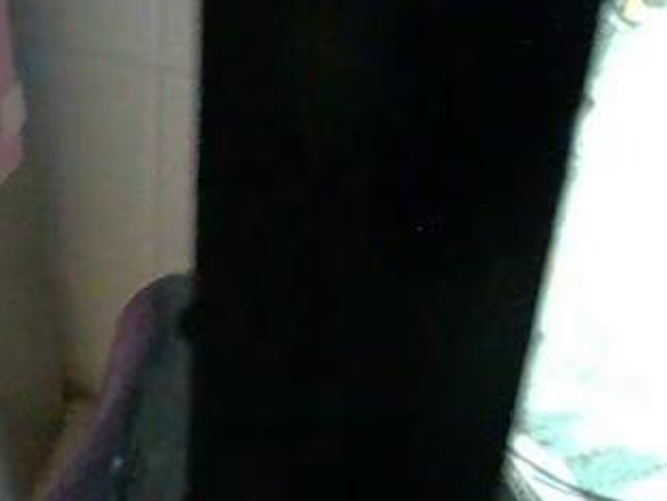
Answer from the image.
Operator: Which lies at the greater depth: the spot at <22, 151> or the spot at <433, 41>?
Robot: The spot at <22, 151>.
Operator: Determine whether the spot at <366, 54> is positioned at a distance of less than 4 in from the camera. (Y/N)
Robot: Y.
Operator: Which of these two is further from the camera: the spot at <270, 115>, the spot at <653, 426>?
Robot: The spot at <653, 426>.
